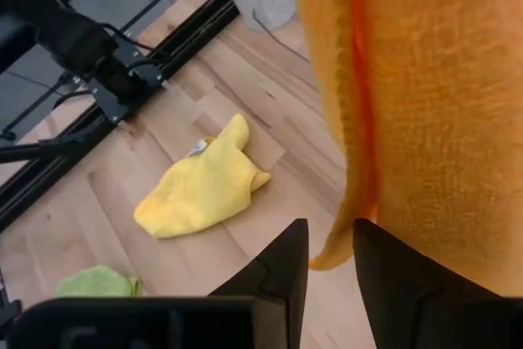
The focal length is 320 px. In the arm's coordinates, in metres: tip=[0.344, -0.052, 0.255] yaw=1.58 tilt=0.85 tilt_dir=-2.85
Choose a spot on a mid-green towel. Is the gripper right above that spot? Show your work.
Mid-green towel: at (98, 281)
Spot straight below the gripper: (391, 294)
Gap right in the image ≈ -0.381 m
Gap up in the image ≈ 0.023 m
Image right, in the arm's axes = (cos(yaw), sin(yaw)) = (cos(1.58), sin(1.58)) = (-0.009, 1.000)
Image up, in the arm's axes = (-sin(yaw), cos(yaw)) = (-1.000, -0.009)
Move = gap right × image right + gap up × image up = -0.381 × (-0.009, 1.000) + 0.023 × (-1.000, -0.009) = (-0.020, -0.381) m
Goal = tip + move = (0.344, -0.052) + (-0.020, -0.381) = (0.324, -0.433) m
Length of the move = √((-0.020)² + (-0.381)²) = 0.382 m
Lined up (within 0.02 m)? 0.382 ≥ 0.02, so no
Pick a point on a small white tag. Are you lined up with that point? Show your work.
Small white tag: at (201, 144)
Spot straight below the gripper: (391, 294)
Gap right in the image ≈ -0.263 m
Gap up in the image ≈ 0.225 m
Image right, in the arm's axes = (cos(yaw), sin(yaw)) = (cos(1.58), sin(1.58)) = (-0.009, 1.000)
Image up, in the arm's axes = (-sin(yaw), cos(yaw)) = (-1.000, -0.009)
Move = gap right × image right + gap up × image up = -0.263 × (-0.009, 1.000) + 0.225 × (-1.000, -0.009) = (-0.223, -0.265) m
Goal = tip + move = (0.344, -0.052) + (-0.223, -0.265) = (0.121, -0.317) m
Length of the move = √((-0.223)² + (-0.265)²) = 0.346 m
Lined up (within 0.02 m)? 0.346 ≥ 0.02, so no
